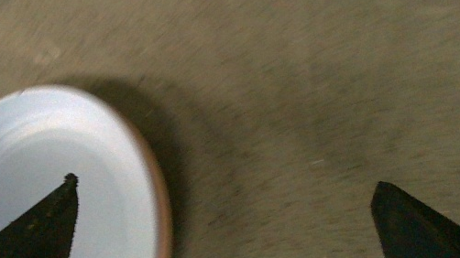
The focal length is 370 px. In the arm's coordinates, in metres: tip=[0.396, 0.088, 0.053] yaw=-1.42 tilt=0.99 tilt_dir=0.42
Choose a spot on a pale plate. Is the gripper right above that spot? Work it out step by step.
Pale plate: pixel (13, 154)
Spot straight below the gripper: (289, 235)
Offset right in the image ≈ -0.221 m
Offset up in the image ≈ 0.067 m
Image right, in the arm's axes = (cos(yaw), sin(yaw)) = (cos(-1.42), sin(-1.42)) = (0.150, -0.989)
Image up, in the arm's axes = (-sin(yaw), cos(yaw)) = (0.989, 0.150)
Move = offset right × image right + offset up × image up = -0.221 × (0.150, -0.989) + 0.067 × (0.989, 0.150) = (0.033, 0.229) m
New position = tip + move = (0.396, 0.088) + (0.033, 0.229) = (0.429, 0.317) m
Length of the move = √(0.033² + 0.229²) = 0.231 m
Lined up (within 0.02 m)? 0.231 ≥ 0.02, so no
